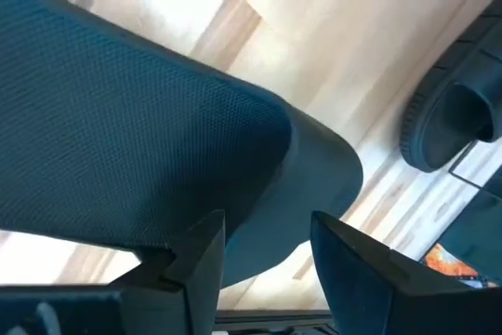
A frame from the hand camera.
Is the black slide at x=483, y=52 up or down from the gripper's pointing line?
You'd move up.
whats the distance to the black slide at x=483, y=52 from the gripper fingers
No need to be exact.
Around 25 centimeters, I'd say.
